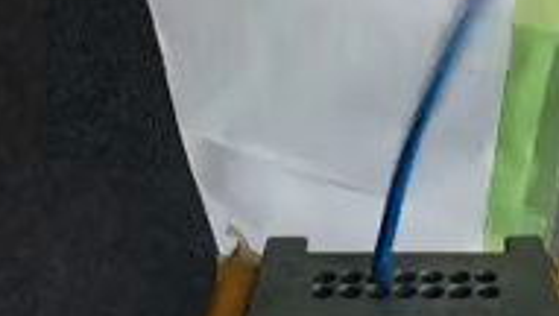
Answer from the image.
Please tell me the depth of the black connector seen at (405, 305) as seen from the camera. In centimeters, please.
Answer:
11.4
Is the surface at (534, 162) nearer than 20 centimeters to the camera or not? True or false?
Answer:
false
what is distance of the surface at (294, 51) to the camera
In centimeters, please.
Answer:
57.6
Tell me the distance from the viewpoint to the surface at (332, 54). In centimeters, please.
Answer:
55.9
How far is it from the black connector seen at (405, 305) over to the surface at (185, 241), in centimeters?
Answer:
63.2
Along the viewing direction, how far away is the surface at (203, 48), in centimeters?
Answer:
62.1
